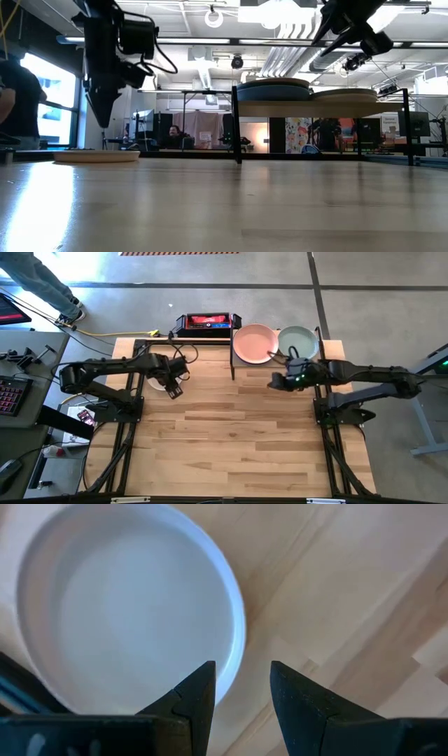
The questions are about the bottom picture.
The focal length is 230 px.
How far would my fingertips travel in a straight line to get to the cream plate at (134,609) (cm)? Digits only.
12.4
